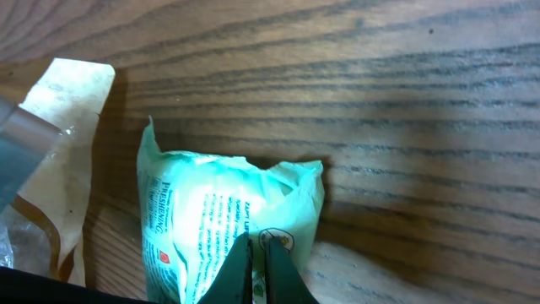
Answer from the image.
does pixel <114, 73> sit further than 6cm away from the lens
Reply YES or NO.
YES
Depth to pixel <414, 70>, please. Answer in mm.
approximately 91mm
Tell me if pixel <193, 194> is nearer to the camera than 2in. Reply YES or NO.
NO
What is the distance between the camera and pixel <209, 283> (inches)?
approximately 3.9in
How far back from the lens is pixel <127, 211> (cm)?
approximately 15.8cm
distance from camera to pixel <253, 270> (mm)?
approximately 91mm
